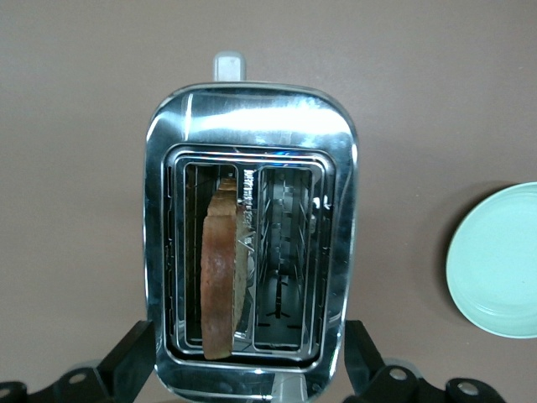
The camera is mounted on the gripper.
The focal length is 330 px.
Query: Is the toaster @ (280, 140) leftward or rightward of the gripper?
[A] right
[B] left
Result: [A]
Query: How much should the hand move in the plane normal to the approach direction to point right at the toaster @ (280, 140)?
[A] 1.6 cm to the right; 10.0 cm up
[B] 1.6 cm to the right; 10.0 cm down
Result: [A]
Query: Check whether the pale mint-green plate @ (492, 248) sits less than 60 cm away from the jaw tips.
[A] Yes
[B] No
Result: [A]
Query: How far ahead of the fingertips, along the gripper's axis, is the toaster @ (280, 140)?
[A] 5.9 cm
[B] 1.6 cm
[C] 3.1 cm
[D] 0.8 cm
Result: [A]
